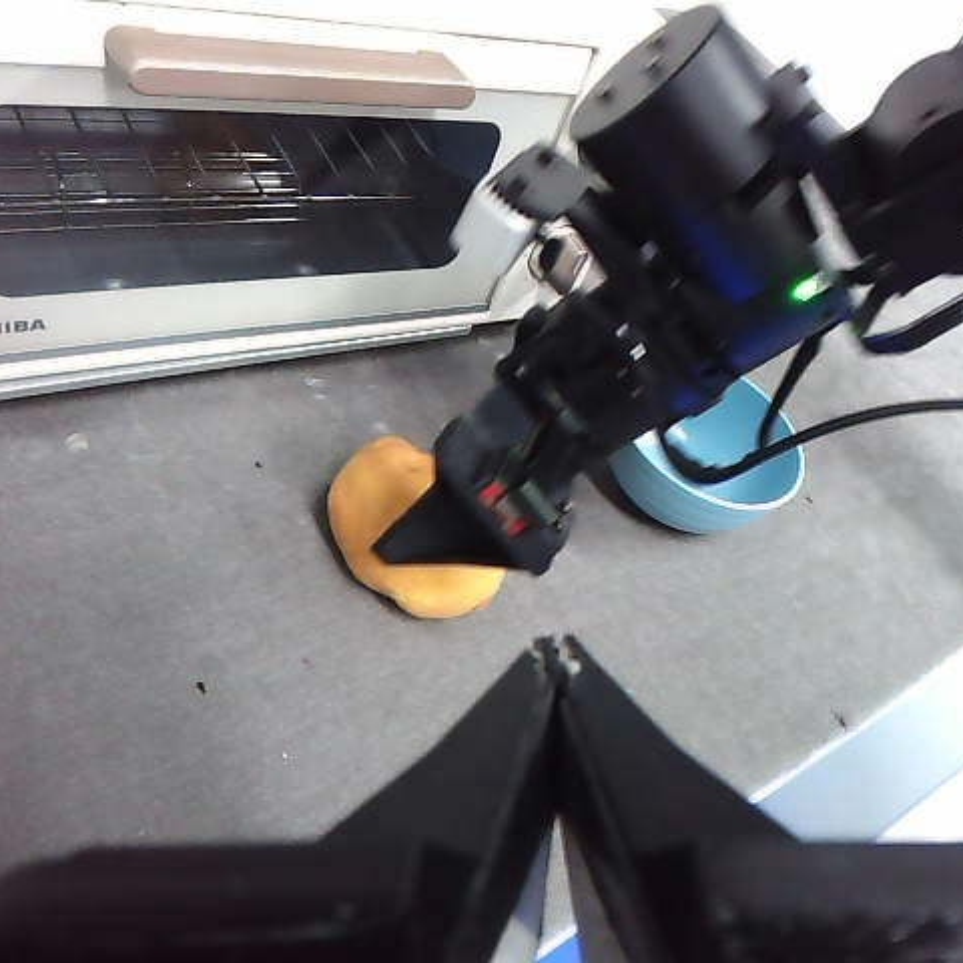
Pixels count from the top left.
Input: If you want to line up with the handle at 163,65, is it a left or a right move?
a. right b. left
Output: b. left
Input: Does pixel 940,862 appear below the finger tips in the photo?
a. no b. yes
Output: b. yes
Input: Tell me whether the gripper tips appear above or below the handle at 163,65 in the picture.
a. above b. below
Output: b. below
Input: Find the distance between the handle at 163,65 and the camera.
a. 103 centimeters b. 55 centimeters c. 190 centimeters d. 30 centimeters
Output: d. 30 centimeters
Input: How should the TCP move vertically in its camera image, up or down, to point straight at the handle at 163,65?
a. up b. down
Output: a. up
